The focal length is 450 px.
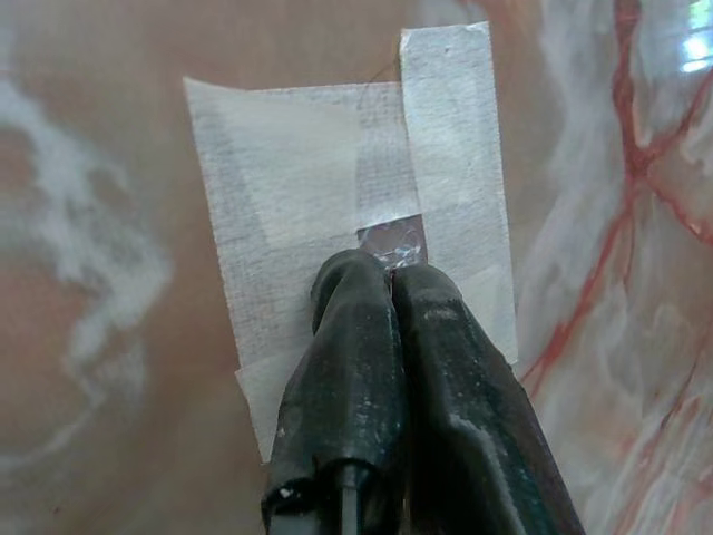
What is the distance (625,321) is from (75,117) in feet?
0.713

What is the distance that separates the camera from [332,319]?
0.273 ft

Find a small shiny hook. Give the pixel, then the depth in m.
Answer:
(392, 239), 0.112 m

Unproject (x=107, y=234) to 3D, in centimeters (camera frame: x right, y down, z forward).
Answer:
(-4.3, -0.5, 7.8)

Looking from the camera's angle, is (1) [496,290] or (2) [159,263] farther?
(1) [496,290]

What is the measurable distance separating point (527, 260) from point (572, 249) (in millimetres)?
27

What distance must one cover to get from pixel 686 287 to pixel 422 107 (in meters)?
0.203

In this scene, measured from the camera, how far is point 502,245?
0.136m

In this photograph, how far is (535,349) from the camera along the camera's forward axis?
161mm

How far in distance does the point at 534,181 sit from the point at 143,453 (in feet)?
0.418

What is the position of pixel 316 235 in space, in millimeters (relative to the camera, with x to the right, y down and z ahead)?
(-8, -6, 100)

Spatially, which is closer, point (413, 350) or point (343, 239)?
point (413, 350)

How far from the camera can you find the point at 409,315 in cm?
8.5

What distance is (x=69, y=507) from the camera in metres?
0.084

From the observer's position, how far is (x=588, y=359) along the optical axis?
0.187 metres

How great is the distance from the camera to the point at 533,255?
0.146 metres

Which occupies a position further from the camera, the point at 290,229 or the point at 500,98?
the point at 500,98

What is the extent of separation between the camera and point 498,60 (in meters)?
0.119
